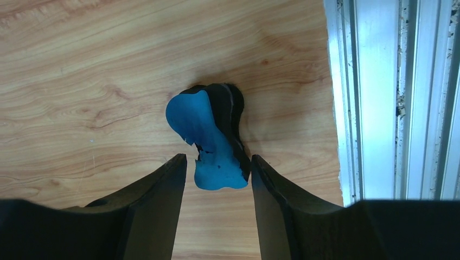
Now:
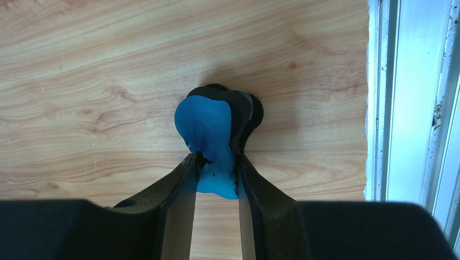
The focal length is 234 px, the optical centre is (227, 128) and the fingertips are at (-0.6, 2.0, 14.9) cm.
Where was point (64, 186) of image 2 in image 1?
[65, 182]
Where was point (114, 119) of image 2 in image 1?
[110, 116]
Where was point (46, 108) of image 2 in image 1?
[49, 108]
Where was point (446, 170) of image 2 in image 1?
[413, 156]
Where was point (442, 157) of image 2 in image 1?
[409, 145]
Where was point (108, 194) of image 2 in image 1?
[106, 189]
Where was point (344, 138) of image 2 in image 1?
[316, 126]
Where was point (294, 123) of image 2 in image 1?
[272, 114]
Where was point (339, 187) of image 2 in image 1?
[316, 173]
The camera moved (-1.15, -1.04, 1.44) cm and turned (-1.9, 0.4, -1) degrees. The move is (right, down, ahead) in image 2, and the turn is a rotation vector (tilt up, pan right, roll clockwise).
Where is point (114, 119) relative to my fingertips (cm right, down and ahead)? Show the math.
In image 1: (110, 116)
Lens distortion: small
With the camera's turn undone = (110, 116) rotated by (1.9, -0.4, 1) degrees = (108, 106)
Disparity in y = 106 - 119 = -13 px
Pixels from centre = 106 - 128 = -22 px
Depth = (focal length * move down - pixels from centre * move ahead) / disparity = (234 * (-1.04) - (-22) * 1.44) / (-13) = (-243.36 - (-31.68)) / (-13) = -211.68 / (-13) = 16.3 cm
Right of the camera = (x - centre x) * depth / focal length = (114 - 227) * 16.3 / 234 = -7.9 cm
Down from the camera = (y - centre y) * depth / focal length = (119 - 128) * 16.3 / 234 = -0.6 cm
From the fingertips = (right, down, depth) - fingertips = (-7.9, -0.6, 16.3) - (-0.6, 2.0, 14.9) = (-7.3, -2.6, 1.4) cm
Between the fingers? no
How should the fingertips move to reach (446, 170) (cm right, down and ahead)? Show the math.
In image 1: (413, 156)
Lens distortion: small
With the camera's turn undone = (413, 156) rotated by (1.9, -0.4, 1) degrees = (409, 151)
Disparity in x = 409 - 446 = -37 px
Pixels from centre = 409 - 227 = 182 px
Depth = (focal length * move right - pixels from centre * move ahead) / disparity = (234 * (-1.15) - 182 * 1.44) / (-37) = (-269.1 - 262.08) / (-37) = -531.18 / (-37) = 14.4 cm
Right of the camera = (x - centre x) * depth / focal length = (446 - 227) * 14.4 / 234 = 13.5 cm
Down from the camera = (y - centre y) * depth / focal length = (170 - 128) * 14.4 / 234 = 2.6 cm
From the fingertips = (right, down, depth) - fingertips = (13.5, 2.6, 14.4) - (-0.6, 2.0, 14.9) = (14.1, 0.6, -0.5) cm
Between the fingers? no
